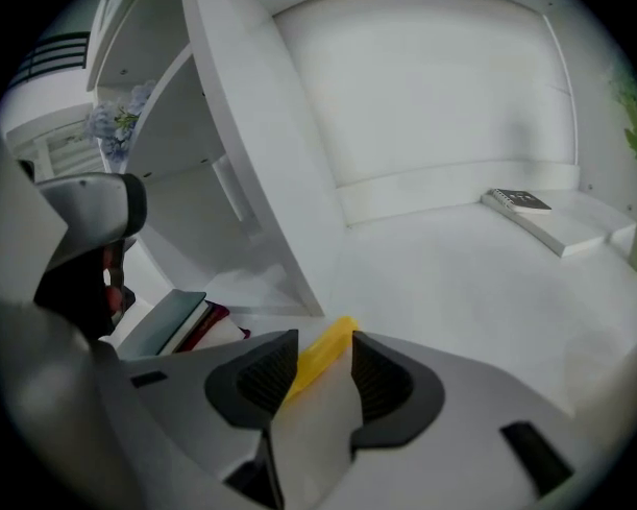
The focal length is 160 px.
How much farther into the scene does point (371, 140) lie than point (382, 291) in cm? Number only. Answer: 8.9
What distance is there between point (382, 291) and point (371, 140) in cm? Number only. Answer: 26.6
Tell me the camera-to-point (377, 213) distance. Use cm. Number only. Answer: 30.1
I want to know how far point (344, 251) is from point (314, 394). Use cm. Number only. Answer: 19.1
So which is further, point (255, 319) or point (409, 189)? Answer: point (409, 189)
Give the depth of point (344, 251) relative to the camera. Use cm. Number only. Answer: 24.5
